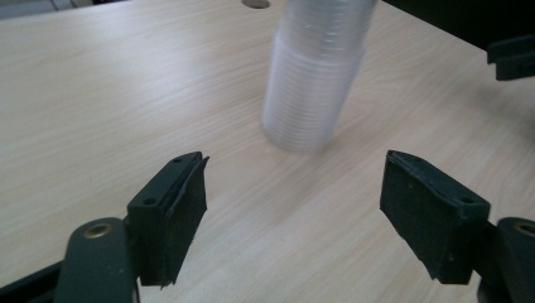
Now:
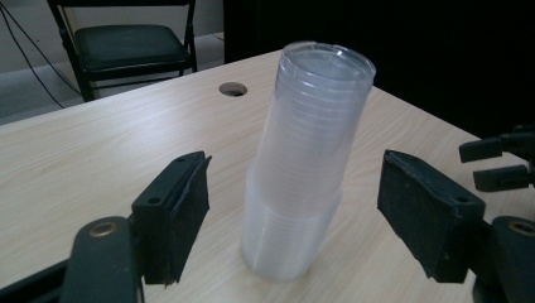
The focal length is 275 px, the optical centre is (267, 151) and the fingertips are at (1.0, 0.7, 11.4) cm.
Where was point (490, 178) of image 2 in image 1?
[512, 64]
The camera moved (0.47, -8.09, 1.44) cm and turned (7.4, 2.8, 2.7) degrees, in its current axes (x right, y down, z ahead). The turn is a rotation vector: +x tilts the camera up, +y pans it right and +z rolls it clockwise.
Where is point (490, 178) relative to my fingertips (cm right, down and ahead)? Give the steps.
Match in image 1: (512, 64)
Lens distortion: small
Corrected for the turn = (512, 64) rotated by (-7.4, -2.8, -2.7) degrees = (478, 94)
Disparity in y = 94 - 178 = -84 px
Pixels from centre = 94 - 151 = -57 px
Depth = (focal length * move down - pixels from centre * move ahead) / disparity = (275 * (-8.09) - (-57) * 1.44) / (-84) = (-2224.75 - (-82.08)) / (-84) = -2142.67 / (-84) = 25.5 cm
Right of the camera ~ 20.9 cm
Down from the camera ~ 2.5 cm
Offset = (right, down, depth) - fingertips = (20.9, 2.5, 25.5) - (1.0, 0.7, 11.4) = (19.9, 1.8, 14.1) cm
Between the fingers? no
